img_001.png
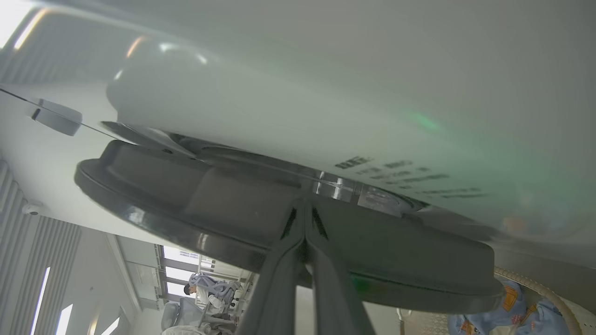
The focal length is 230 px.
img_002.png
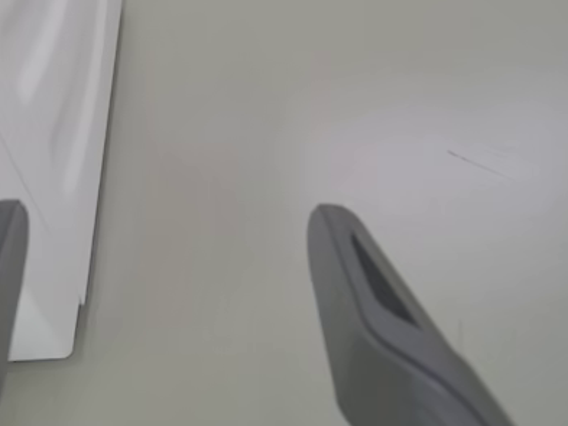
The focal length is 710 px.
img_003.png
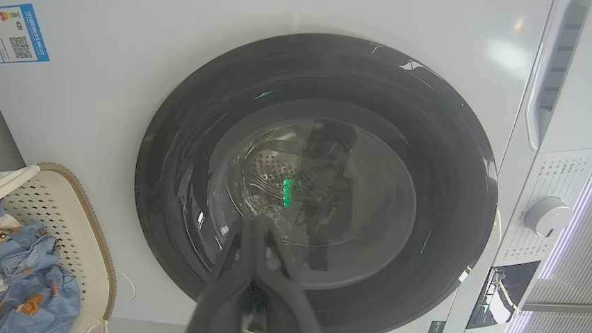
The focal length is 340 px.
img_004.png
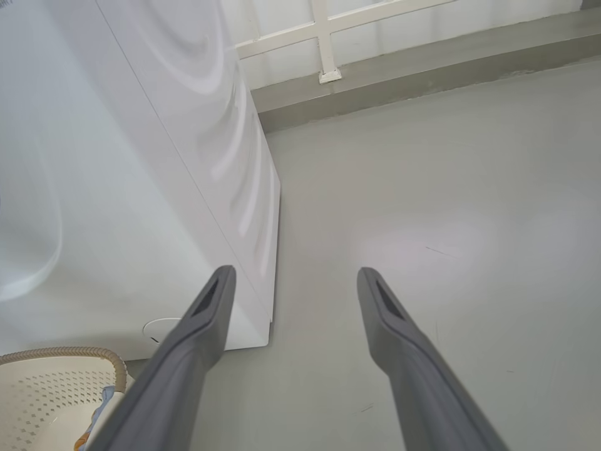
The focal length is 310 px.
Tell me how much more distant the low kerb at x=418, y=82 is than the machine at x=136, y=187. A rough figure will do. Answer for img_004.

65 cm

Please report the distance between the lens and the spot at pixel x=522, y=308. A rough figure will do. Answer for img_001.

34 cm

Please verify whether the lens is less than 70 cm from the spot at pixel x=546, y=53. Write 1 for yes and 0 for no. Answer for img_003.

1

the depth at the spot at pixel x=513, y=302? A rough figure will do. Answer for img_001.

35 cm

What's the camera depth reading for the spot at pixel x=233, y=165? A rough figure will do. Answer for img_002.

56 cm

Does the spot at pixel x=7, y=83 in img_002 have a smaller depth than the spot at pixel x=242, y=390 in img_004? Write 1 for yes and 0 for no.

1

